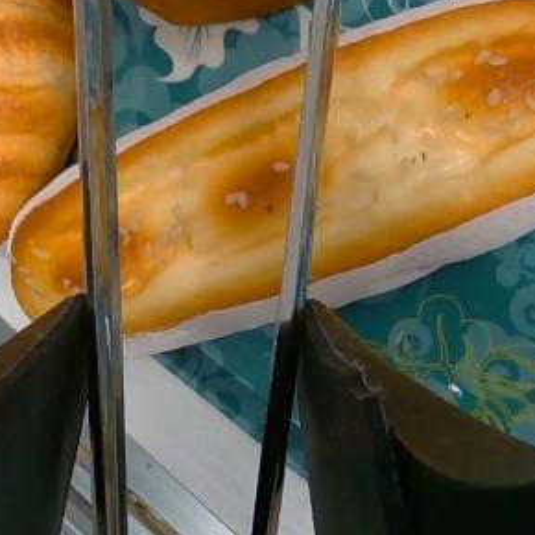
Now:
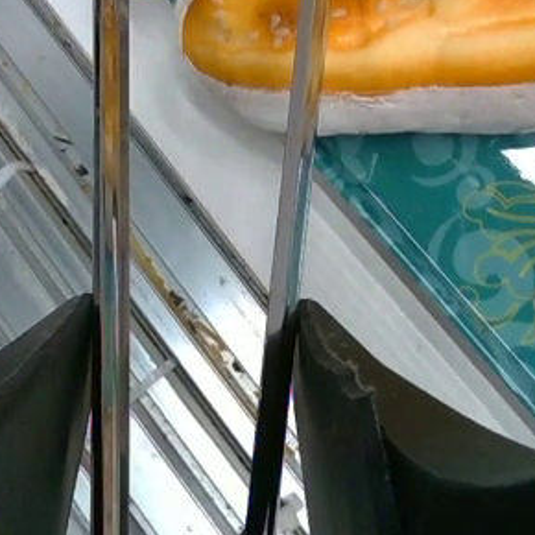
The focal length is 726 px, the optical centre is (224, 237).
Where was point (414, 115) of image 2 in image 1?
[213, 331]
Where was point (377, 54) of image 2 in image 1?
[156, 292]
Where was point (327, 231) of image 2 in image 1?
[209, 415]
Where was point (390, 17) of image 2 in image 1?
[158, 257]
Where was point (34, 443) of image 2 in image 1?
on the gripper
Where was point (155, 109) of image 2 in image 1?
hidden
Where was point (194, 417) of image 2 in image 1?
out of view
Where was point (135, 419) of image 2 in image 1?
out of view
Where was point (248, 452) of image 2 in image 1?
out of view
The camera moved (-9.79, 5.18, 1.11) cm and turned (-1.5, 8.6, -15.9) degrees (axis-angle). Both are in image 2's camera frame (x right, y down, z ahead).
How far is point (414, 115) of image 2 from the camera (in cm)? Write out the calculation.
Same point in image 1: (213, 331)
Lens distortion: small
Without the rotation = (213, 331) rotated by (1.5, -8.6, 15.9) degrees = (81, 291)
Shift in x = 81 − 414 = -333 px
Pixels from centre = 81 − 224 = -143 px
Depth = (focal length × move right − pixels from centre × move ahead) / shift = (726 × (-9.79) − (-143) × 1.11) / (-333) = (-7107.54 − (-158.73)) / (-333) = -6948.81 / (-333) = 20.9 cm
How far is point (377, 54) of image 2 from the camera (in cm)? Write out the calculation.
Same point in image 1: (156, 292)
Lens distortion: small
Without the rotation = (156, 292) rotated by (1.5, -8.6, 15.9) degrees = (35, 238)
Shift in x = 35 − 377 = -342 px
Pixels from centre = 35 − 224 = -189 px
Depth = (focal length × move right − pixels from centre × move ahead) / shift = (726 × (-9.79) − (-189) × 1.11) / (-342) = (-7107.54 − (-209.79)) / (-342) = -6897.75 / (-342) = 20.2 cm
